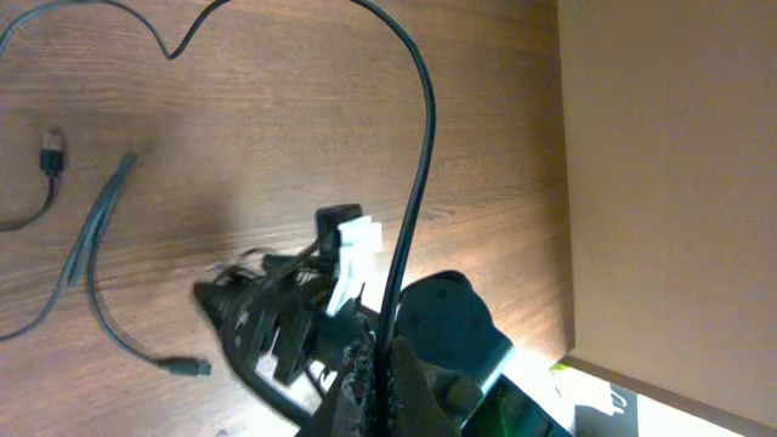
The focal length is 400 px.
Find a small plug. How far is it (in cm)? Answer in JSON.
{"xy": [52, 151], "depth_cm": 32.5}
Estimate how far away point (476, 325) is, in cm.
23.0
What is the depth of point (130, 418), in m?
0.369
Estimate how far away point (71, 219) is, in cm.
33.7
